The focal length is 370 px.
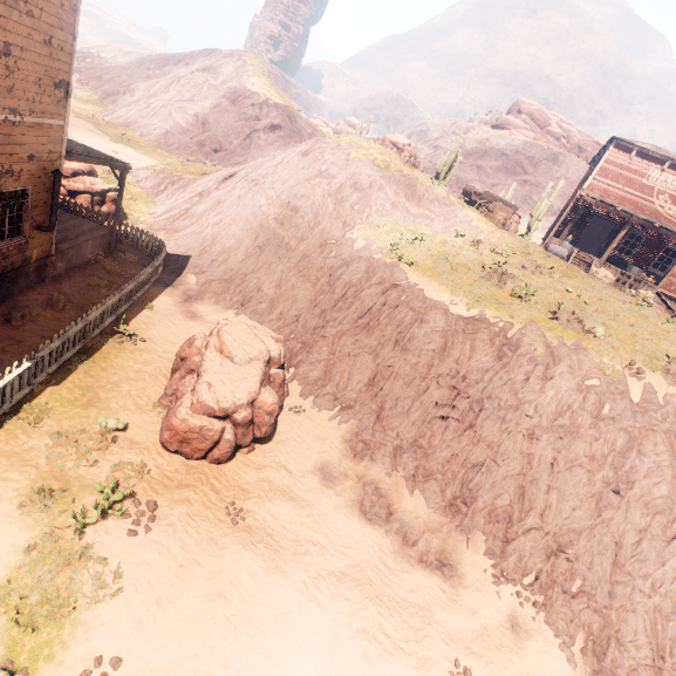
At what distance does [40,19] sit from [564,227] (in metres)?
26.0

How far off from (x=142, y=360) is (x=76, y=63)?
73.4m

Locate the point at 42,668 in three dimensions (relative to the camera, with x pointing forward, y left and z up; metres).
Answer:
(5.00, 3.94, -4.40)

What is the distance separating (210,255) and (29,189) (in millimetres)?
8035

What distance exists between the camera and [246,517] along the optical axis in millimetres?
8122

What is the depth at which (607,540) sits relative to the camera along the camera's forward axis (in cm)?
943

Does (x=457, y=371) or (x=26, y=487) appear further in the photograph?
(x=457, y=371)

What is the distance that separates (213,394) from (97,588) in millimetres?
3983

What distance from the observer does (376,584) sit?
8077 millimetres

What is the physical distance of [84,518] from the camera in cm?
672

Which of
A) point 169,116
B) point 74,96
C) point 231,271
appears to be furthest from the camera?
point 74,96

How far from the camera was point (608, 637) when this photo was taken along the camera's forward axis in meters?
8.61

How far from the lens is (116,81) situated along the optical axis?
55522 mm

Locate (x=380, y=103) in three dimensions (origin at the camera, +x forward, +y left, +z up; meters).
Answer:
(75.46, -8.46, 47.44)

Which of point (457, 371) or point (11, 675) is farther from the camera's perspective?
point (457, 371)

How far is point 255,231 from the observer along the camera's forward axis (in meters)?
17.4

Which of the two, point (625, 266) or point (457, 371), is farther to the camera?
point (625, 266)

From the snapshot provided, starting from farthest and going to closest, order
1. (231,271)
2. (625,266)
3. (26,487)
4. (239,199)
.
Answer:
(625,266)
(239,199)
(231,271)
(26,487)

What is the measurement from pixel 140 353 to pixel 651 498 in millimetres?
14336

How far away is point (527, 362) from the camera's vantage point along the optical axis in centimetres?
1147

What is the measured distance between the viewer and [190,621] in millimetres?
6145

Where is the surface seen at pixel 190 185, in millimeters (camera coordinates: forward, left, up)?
(23951, 9541, 9824)

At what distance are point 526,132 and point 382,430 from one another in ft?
203
